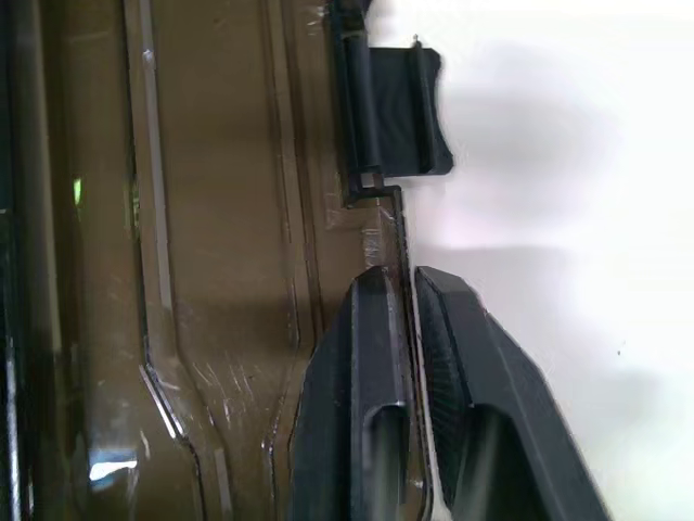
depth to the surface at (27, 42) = 10 centimeters.
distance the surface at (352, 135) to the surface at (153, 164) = 5 centimeters.
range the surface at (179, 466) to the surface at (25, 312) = 5 centimeters.
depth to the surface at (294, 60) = 11 centimeters.
